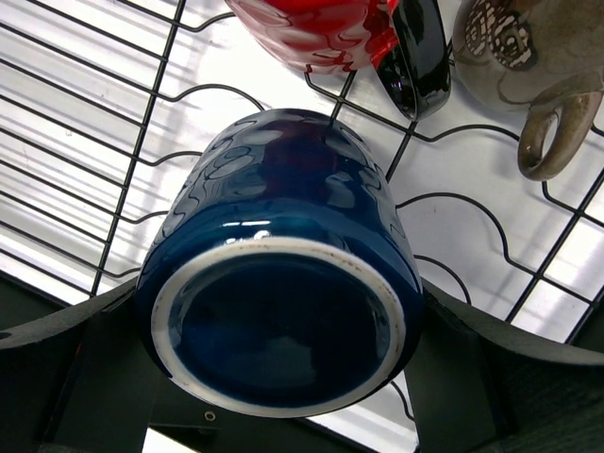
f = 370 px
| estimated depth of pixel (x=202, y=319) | 0.095 metres |
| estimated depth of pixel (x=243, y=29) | 0.193 metres |
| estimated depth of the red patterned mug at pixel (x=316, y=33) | 0.117 metres |
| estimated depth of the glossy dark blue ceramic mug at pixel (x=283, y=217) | 0.083 metres |
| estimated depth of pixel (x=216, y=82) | 0.202 metres |
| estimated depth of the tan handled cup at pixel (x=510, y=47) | 0.123 metres |
